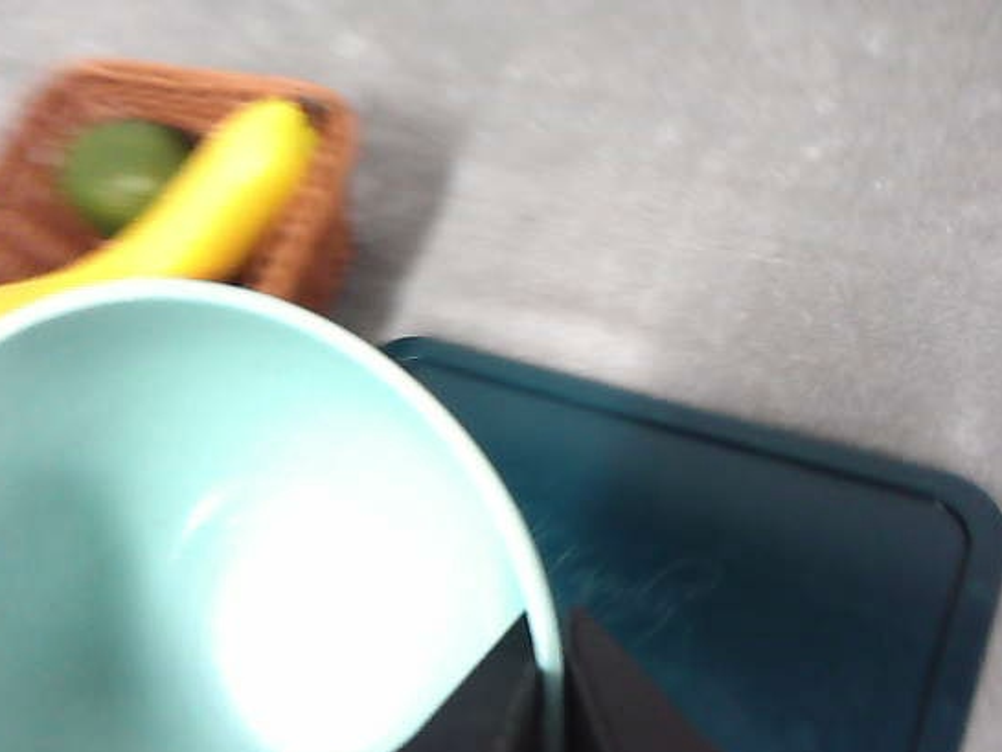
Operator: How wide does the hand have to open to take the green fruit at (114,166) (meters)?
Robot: 0.055
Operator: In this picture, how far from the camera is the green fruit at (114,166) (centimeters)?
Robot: 37.9
